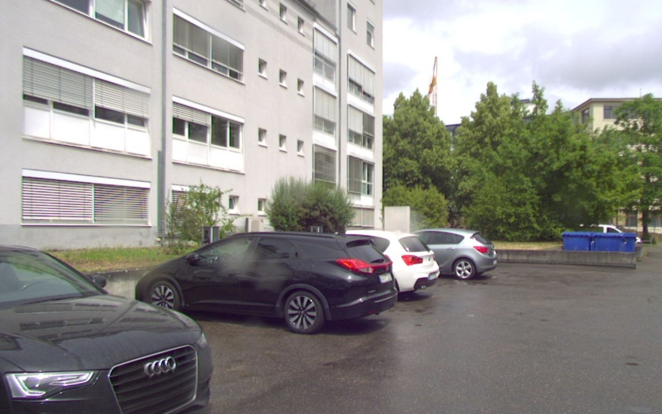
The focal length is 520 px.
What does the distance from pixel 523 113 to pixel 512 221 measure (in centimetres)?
721

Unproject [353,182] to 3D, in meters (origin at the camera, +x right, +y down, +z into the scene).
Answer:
(1.43, -1.47, 32.56)

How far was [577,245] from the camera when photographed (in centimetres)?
2217

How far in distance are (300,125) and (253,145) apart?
4.33 metres

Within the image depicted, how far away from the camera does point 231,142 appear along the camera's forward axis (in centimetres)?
2336

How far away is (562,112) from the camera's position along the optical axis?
2970 centimetres

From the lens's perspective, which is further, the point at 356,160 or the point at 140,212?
the point at 356,160

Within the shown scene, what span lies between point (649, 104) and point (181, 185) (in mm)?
49496

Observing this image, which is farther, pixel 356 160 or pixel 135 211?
pixel 356 160

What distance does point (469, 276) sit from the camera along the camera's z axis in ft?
48.1

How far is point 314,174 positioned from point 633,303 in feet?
63.8

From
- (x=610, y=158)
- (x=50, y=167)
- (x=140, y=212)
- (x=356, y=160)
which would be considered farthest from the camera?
(x=356, y=160)

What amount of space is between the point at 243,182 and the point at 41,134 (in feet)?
28.9

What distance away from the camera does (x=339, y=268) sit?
7.34 meters

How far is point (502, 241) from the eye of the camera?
90.7 ft

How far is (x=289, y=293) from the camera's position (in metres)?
7.66

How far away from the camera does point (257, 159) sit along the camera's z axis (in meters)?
23.2

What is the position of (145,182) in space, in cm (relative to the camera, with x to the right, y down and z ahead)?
(-609, -78, 1751)

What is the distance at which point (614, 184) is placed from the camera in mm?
26964

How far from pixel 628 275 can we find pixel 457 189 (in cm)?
2763

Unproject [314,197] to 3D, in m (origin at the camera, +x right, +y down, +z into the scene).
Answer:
(-0.57, -0.32, 18.56)

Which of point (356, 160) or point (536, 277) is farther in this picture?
point (356, 160)

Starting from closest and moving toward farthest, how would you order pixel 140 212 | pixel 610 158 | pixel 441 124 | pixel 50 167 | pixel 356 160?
pixel 50 167, pixel 140 212, pixel 610 158, pixel 356 160, pixel 441 124
